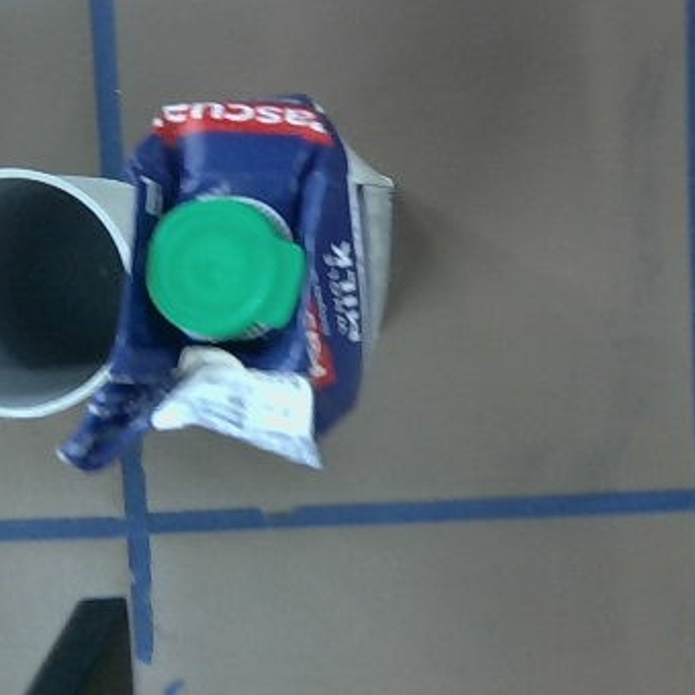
How far is the milk @ <240, 311> beyond where the jaws currently end, along the gripper axis? Tell me briefly. Answer: Roughly 0.047 meters ahead of the tips.
